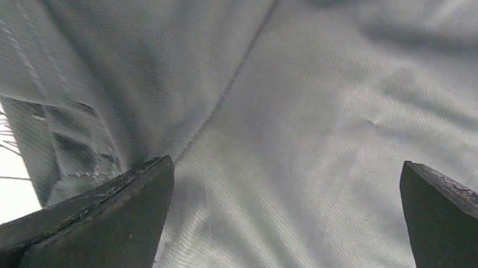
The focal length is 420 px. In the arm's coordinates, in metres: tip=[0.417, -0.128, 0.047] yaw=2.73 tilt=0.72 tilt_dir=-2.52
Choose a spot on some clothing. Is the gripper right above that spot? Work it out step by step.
Clothing: pixel (304, 43)
Going straight down, the gripper lands at: (252, 144)
Offset right in the image ≈ 0.024 m
Offset up in the image ≈ 0.042 m
Image right, in the arm's axes = (cos(yaw), sin(yaw)) = (cos(2.73), sin(2.73)) = (-0.916, 0.400)
Image up, in the arm's axes = (-sin(yaw), cos(yaw)) = (-0.400, -0.916)
Move = offset right × image right + offset up × image up = 0.024 × (-0.916, 0.400) + 0.042 × (-0.400, -0.916) = (-0.039, -0.029) m
Target = tip + move = (0.417, -0.128) + (-0.039, -0.029) = (0.378, -0.157) m
Length of the move = √((-0.039)² + (-0.029)²) = 0.049 m
Lined up (within 0.02 m)? 0.049 ≥ 0.02, so no
